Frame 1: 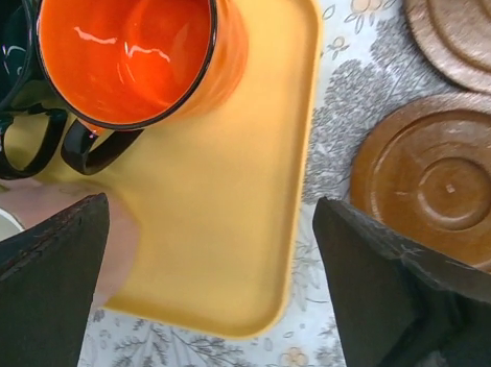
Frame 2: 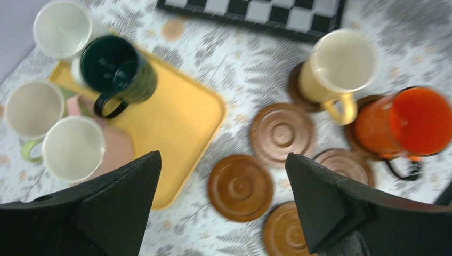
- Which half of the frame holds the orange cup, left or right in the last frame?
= right
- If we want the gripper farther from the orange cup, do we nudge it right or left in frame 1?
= right
